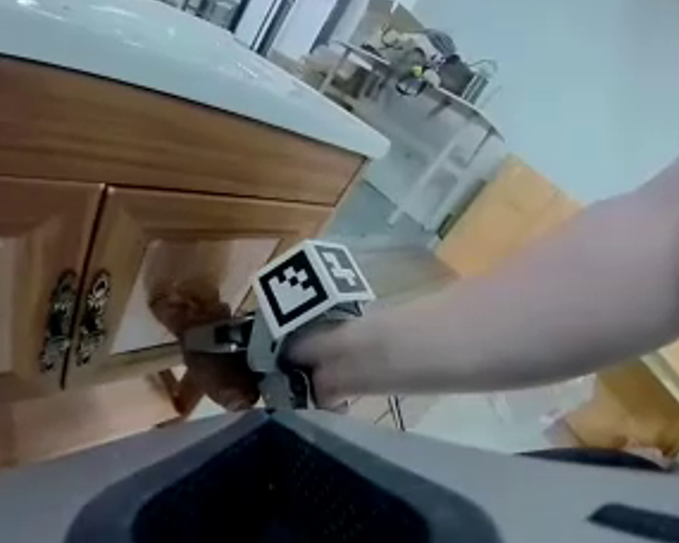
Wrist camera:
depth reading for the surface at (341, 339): 30 cm
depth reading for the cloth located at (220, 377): 36 cm
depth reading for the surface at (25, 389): 29 cm
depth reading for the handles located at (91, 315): 28 cm
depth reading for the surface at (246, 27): 362 cm
